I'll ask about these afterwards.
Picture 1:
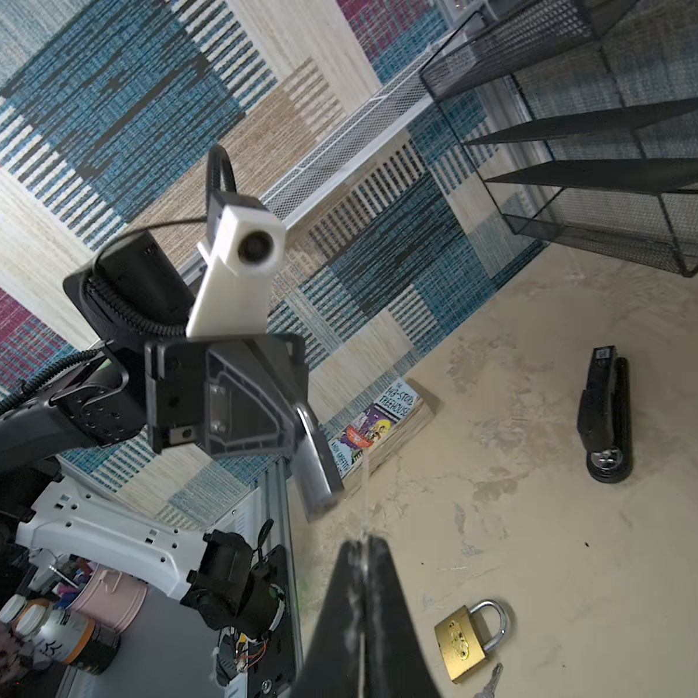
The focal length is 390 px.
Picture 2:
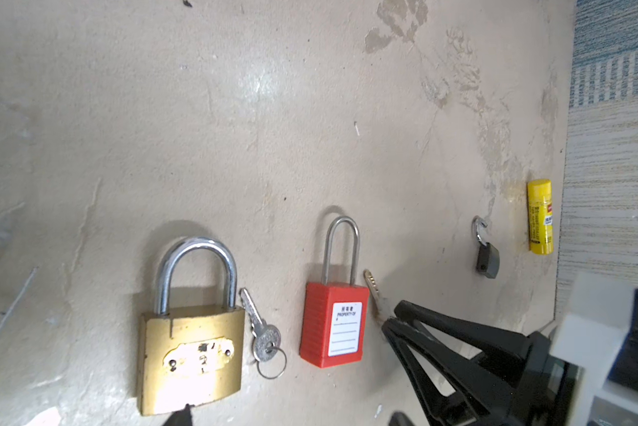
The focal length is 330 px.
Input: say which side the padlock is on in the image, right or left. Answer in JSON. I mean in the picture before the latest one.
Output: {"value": "right"}
